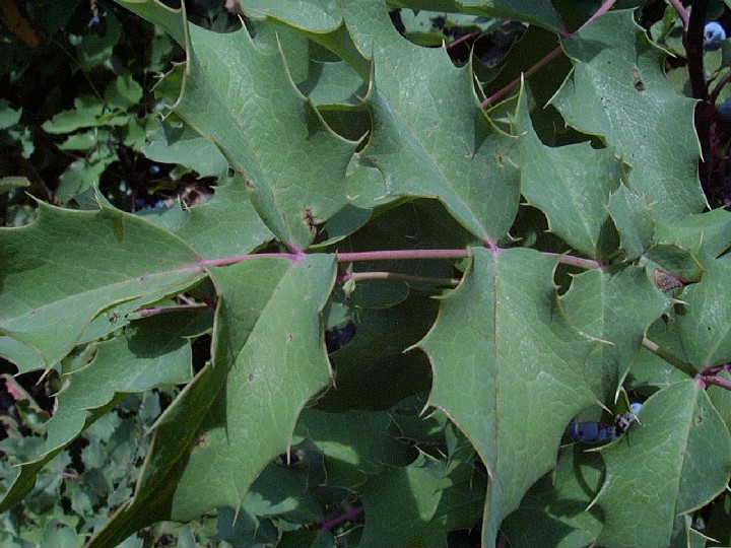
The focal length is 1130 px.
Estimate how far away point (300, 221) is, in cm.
24.8
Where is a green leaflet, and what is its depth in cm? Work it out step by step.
Pixel: (509, 371)
Opposite edges: (494, 538), (503, 252)
Span in the image = sqrt((503 - 494)^2 + (538 - 252)^2) = 286 px
Real span ≈ 5.9 cm
Depth = focal length * real span / span in the image = 1130 * 5.9 / 286 = 23.3 cm
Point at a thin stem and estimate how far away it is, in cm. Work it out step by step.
Pixel: (401, 255)
Opposite edges: (335, 256), (468, 253)
Span in the image = sqrt((468 - 335)^2 + (256 - 253)^2) = 133 px
Real span ≈ 2.9 cm
Depth = focal length * real span / span in the image = 1130 * 2.9 / 133 = 24.6 cm
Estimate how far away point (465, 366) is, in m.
0.232
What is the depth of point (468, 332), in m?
0.234
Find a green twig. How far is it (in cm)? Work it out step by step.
Pixel: (669, 357)
Opposite edges: (643, 341), (696, 373)
Span in the image = sqrt((696 - 643)^2 + (373 - 341)^2) = 62 px
Real span ≈ 1.5 cm
Depth = focal length * real span / span in the image = 1130 * 1.5 / 62 = 27.3 cm
